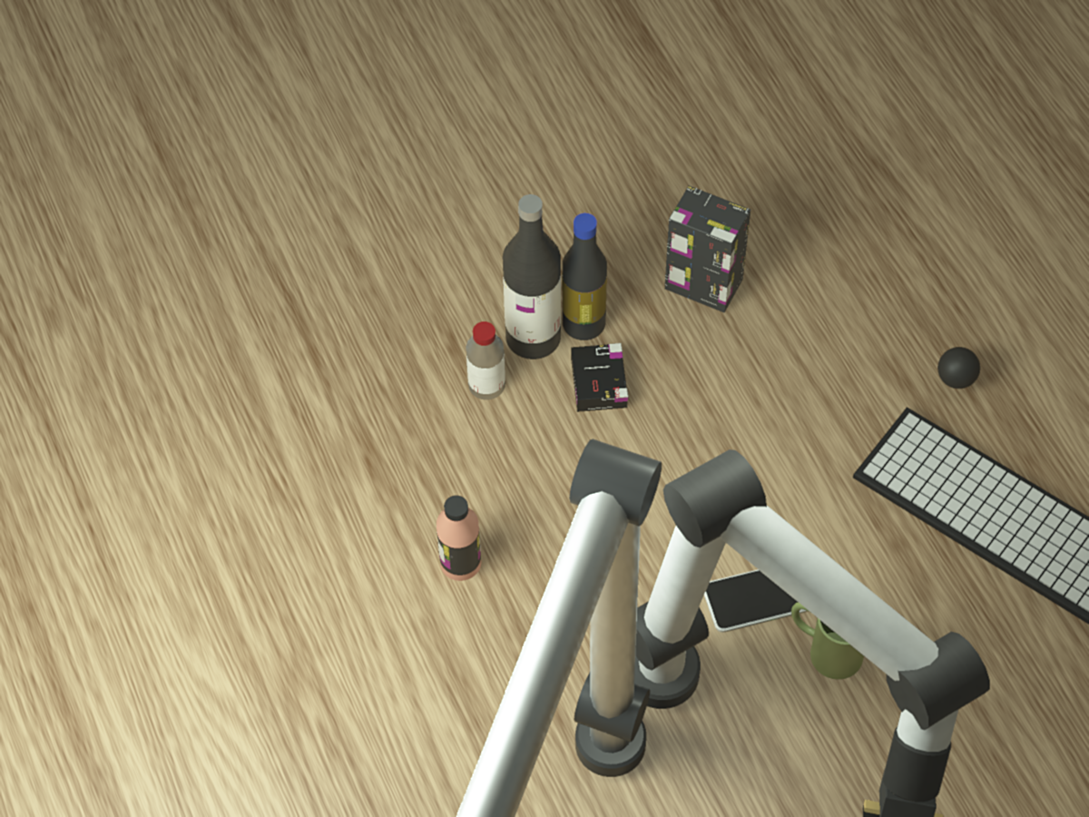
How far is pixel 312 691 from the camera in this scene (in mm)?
2870

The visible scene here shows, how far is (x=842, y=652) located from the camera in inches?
110.47

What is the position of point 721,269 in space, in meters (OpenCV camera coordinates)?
(0.238, -0.187, 3.081)

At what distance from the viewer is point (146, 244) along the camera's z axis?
3232mm

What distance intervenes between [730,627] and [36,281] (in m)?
1.09

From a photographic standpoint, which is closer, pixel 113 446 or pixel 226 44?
pixel 113 446

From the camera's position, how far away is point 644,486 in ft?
7.24

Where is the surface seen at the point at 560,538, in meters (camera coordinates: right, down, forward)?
(0.021, 0.169, 2.980)

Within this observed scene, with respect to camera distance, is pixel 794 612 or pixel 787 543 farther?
pixel 794 612

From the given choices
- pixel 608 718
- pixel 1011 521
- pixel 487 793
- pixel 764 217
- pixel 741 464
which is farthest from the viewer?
pixel 764 217

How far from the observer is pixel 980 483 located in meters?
3.00

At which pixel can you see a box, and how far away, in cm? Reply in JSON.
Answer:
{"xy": [706, 249], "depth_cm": 306.1}

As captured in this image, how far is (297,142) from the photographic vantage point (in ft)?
10.91

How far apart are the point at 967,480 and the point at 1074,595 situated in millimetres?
205

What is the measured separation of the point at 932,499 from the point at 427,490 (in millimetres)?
659

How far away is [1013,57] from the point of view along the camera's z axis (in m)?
3.40

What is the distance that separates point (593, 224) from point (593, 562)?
33.65 inches

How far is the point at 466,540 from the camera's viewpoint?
9.394 ft
